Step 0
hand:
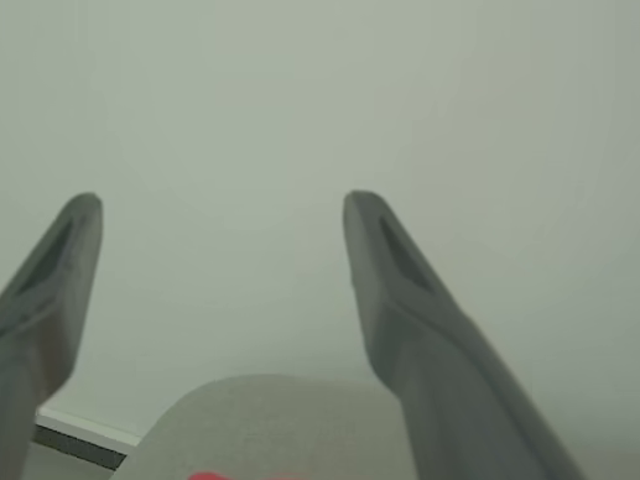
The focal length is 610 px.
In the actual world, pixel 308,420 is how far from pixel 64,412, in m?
0.493 metres
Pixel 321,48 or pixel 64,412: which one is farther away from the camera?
pixel 64,412
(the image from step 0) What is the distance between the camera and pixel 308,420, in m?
0.464 metres
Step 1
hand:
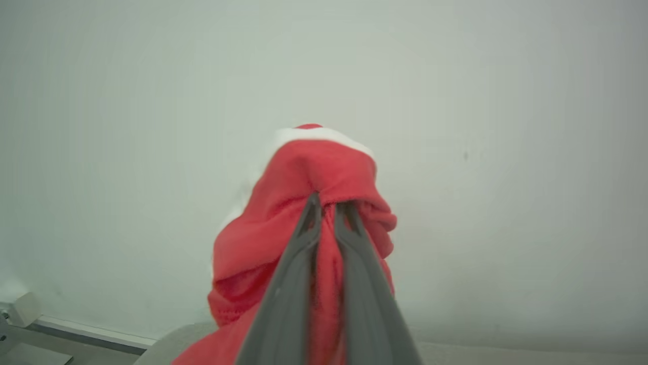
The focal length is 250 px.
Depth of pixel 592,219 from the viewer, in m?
0.382 metres
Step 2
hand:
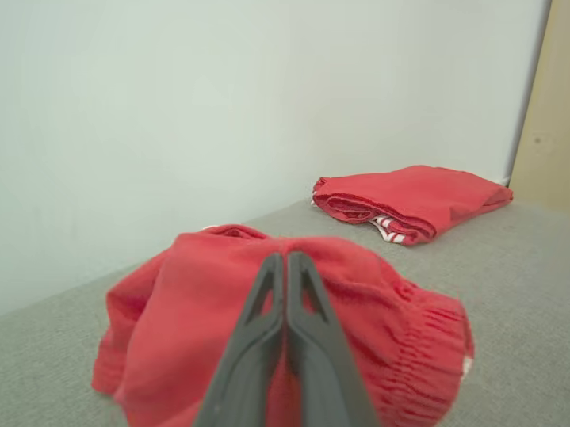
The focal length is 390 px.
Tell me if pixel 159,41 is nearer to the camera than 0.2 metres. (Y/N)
N
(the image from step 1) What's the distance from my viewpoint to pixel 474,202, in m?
0.392 metres
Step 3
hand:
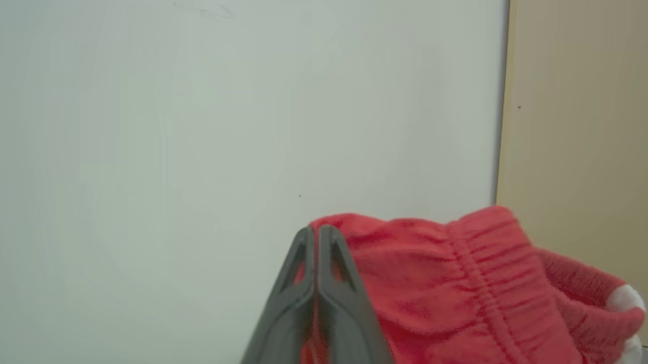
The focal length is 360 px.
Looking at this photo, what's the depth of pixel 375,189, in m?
0.852 metres
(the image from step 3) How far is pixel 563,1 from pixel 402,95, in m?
0.590 metres
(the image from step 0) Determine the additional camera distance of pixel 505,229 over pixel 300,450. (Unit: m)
0.133 metres
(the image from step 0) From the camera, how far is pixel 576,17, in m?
0.492 metres
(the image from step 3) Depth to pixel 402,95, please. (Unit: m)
0.901 metres
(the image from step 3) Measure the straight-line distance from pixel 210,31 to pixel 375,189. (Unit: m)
0.481 metres
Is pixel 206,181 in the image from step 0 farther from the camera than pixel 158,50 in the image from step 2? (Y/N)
Y
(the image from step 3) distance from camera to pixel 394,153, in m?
0.894 metres
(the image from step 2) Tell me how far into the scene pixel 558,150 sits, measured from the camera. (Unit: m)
1.133 metres
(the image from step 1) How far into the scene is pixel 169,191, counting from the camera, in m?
0.443 metres
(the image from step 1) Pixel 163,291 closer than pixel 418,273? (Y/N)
N
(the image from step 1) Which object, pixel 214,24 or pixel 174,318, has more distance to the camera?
pixel 174,318
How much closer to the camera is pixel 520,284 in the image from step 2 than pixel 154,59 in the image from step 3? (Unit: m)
0.161 metres
